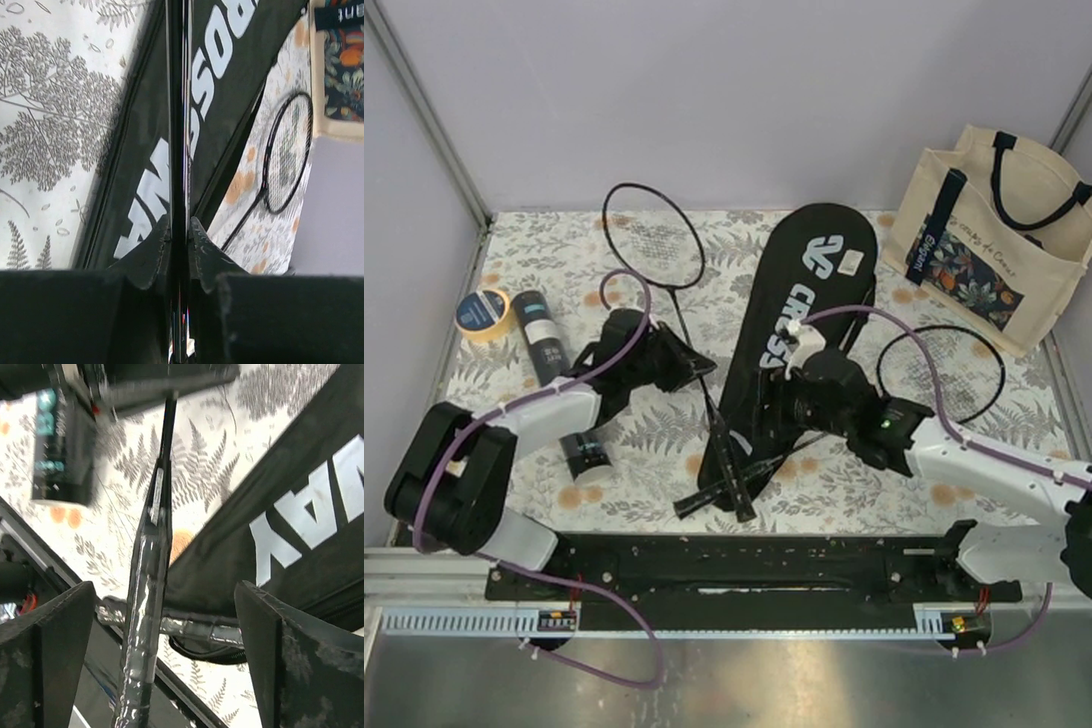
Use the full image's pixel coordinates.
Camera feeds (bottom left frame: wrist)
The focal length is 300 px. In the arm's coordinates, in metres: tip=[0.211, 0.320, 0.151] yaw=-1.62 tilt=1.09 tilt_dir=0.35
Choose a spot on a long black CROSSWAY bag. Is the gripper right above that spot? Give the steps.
Long black CROSSWAY bag: at (317, 518)
Where the gripper would land: (258, 583)
Offset right in the picture ≈ 0.050 m
Offset up in the picture ≈ 0.050 m
Picture right, in the arm's axes = (cos(yaw), sin(yaw)) = (cos(-1.62), sin(-1.62)) = (-0.049, -0.999)
Picture up, in the arm's axes = (-sin(yaw), cos(yaw)) = (0.999, -0.049)
Move = offset right × picture right + offset up × picture up = 0.050 × (-0.049, -0.999) + 0.050 × (0.999, -0.049) = (0.048, -0.052) m
Target = tip + move = (0.211, 0.320) + (0.048, -0.052) = (0.259, 0.268) m
Length of the move = √(0.048² + (-0.052)²) = 0.071 m
Lined up (within 0.02 m)? 0.071 ≥ 0.02, so no
